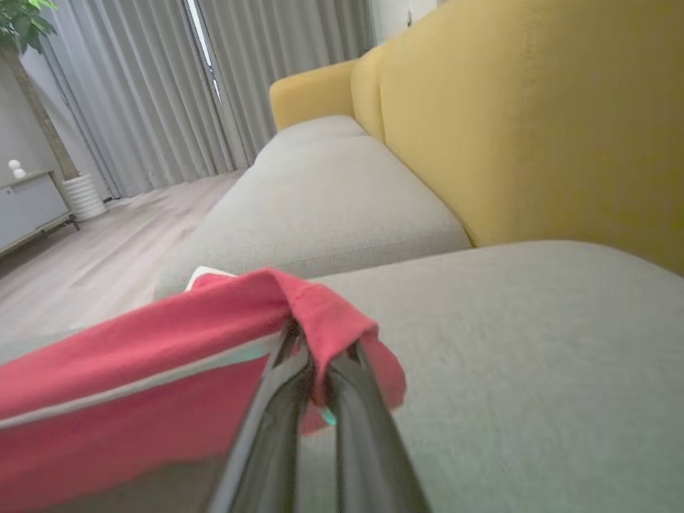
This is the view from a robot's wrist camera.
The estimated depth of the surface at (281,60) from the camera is 327.1 centimeters.
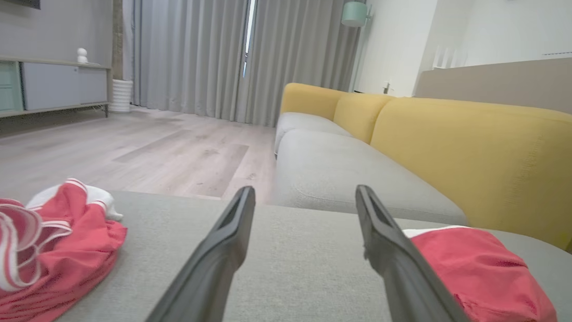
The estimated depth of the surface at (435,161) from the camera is 98.0 centimeters.
